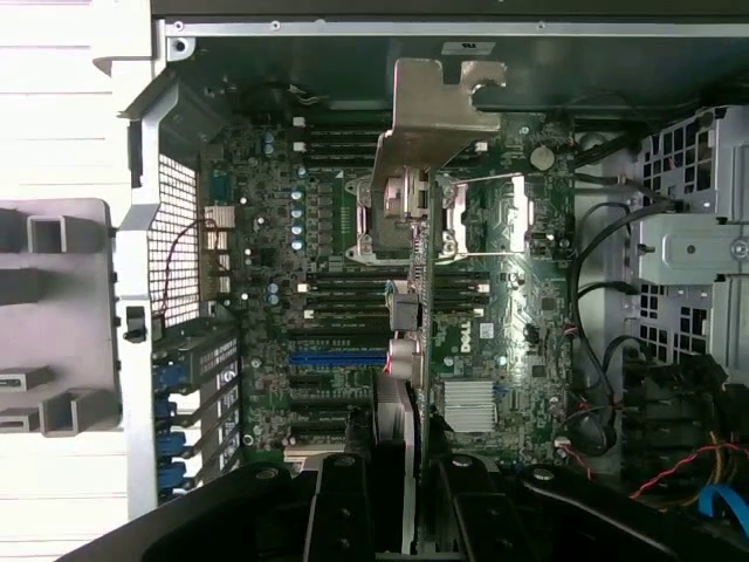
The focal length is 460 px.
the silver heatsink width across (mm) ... 43
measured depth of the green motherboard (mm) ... 376
